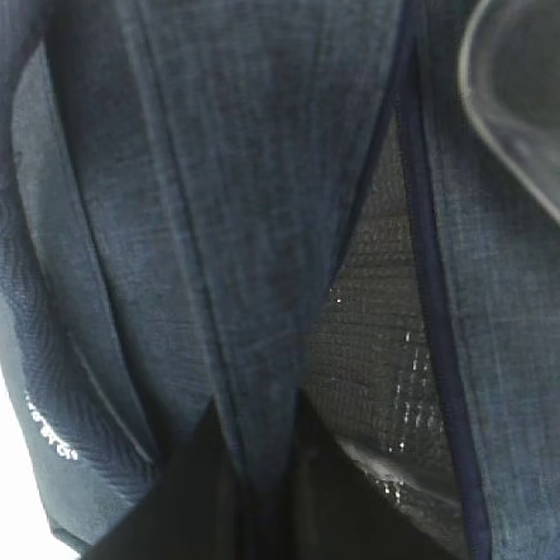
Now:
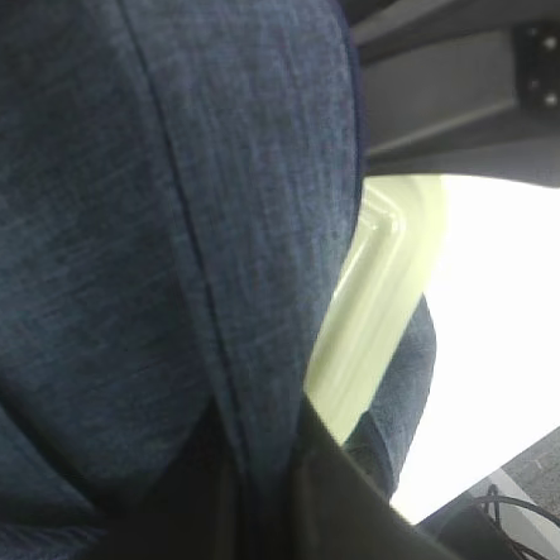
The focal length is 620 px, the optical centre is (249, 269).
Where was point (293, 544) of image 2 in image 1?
on the gripper
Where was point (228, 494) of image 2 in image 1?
on the gripper
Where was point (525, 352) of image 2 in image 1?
out of view
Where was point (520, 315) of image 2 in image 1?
out of view
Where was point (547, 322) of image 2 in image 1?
out of view
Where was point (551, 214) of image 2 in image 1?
out of view
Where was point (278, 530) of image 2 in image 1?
on the gripper
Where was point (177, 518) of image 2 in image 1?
on the gripper
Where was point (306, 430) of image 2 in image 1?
on the gripper
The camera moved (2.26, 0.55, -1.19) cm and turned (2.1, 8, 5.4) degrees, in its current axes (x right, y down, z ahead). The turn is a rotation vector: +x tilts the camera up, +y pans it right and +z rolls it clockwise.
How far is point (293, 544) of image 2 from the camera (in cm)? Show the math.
In image 1: it moves with the camera, so can't triangulate
Depth by eye ≈ 7.0 cm
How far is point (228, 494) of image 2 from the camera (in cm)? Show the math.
In image 1: it moves with the camera, so can't triangulate
Depth by eye ≈ 8.1 cm
